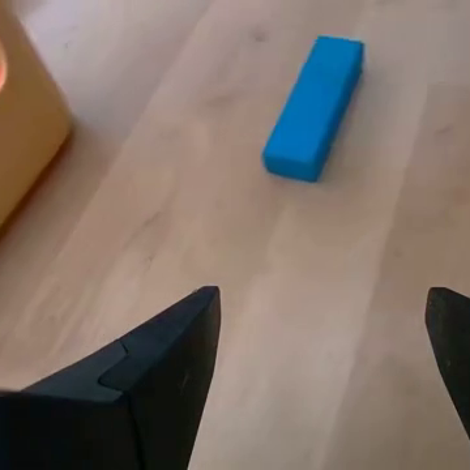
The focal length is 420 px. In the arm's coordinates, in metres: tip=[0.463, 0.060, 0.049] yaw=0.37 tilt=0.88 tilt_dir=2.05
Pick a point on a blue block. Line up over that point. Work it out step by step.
Blue block: pixel (297, 150)
Where the gripper would land: (331, 363)
Error right in the picture ≈ -0.009 m
Error up in the picture ≈ 0.085 m
Picture right, in the arm's axes = (cos(yaw), sin(yaw)) = (cos(0.37), sin(0.37)) = (0.932, 0.362)
Picture up, in the arm's axes = (-sin(yaw), cos(yaw)) = (-0.362, 0.932)
Move = error right × picture right + error up × picture up = -0.009 × (0.932, 0.362) + 0.085 × (-0.362, 0.932) = (-0.039, 0.076) m
Goal = tip + move = (0.463, 0.060) + (-0.039, 0.076) = (0.424, 0.136) m
Length of the move = √((-0.039)² + 0.076²) = 0.085 m
Lined up before moving (within 0.02 m)? 0.085 ≥ 0.02, so no
